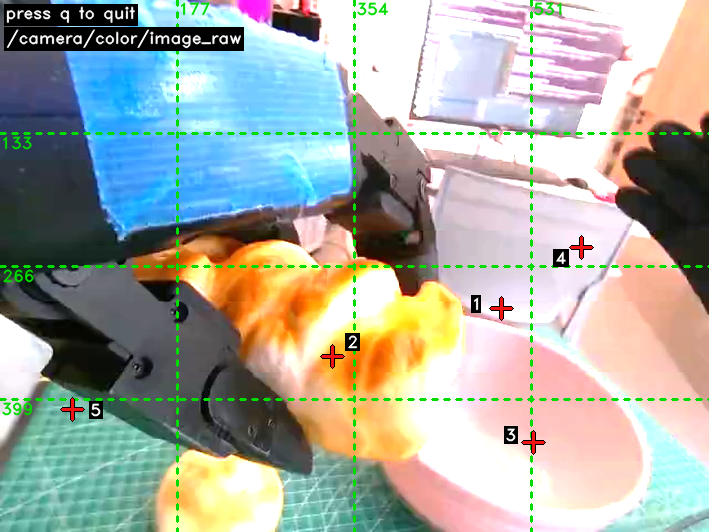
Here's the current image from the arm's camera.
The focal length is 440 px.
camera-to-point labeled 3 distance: 0.36 metres
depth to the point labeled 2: 0.11 metres
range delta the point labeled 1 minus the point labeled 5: 0.85 metres
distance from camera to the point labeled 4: 1.05 metres
